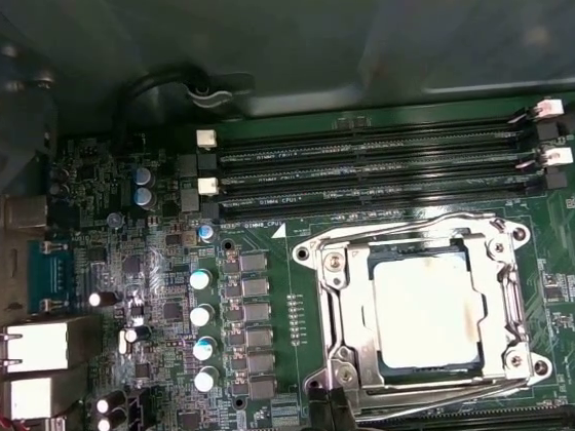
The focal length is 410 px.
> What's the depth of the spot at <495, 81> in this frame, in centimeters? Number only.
17.6
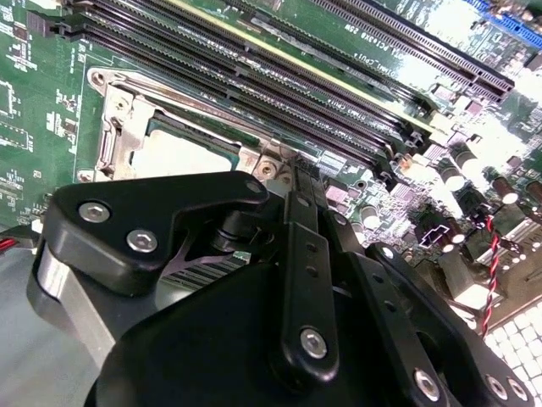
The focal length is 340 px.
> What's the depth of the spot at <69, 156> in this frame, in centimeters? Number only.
16.7
